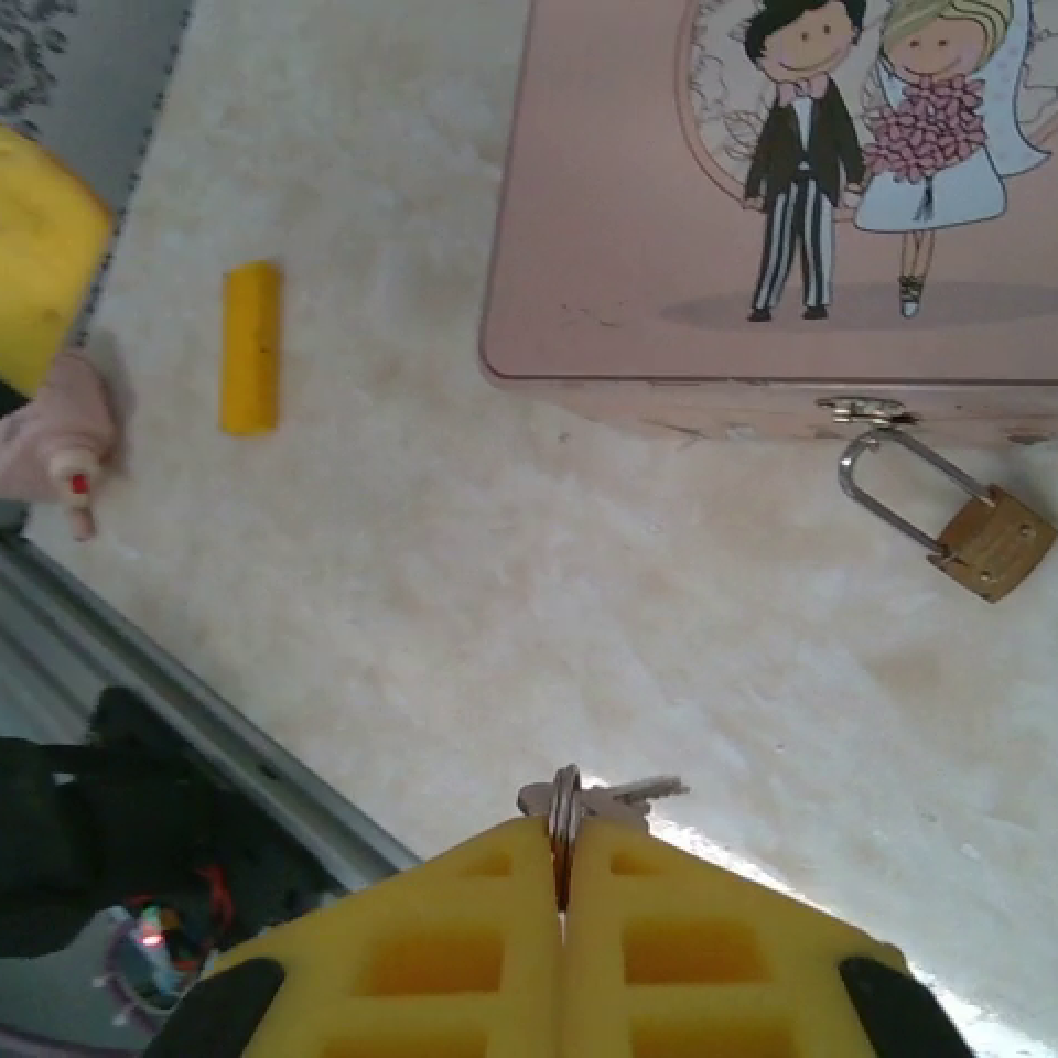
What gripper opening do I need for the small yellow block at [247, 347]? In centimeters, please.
3.1 cm

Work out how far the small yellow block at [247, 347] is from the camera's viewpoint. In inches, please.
18.0 in

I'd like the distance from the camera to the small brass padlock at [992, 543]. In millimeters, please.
257 mm

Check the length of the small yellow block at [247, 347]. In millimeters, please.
95 mm

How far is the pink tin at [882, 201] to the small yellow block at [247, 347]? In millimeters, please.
341 mm

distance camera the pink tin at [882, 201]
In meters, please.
0.221 m

